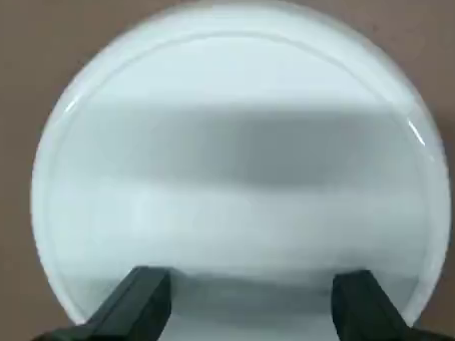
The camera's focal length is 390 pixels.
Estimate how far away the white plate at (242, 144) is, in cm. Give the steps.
True span ≈ 15.9 cm
Edge pixels: (32, 194), (448, 194)
Apparent span = 448 − 32 = 416 px
Depth = focal length × true span ÷ apparent span = 390 × 15.9 ÷ 416 = 14.9 cm
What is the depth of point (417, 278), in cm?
14.7
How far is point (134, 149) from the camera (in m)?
0.14
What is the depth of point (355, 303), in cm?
12.2
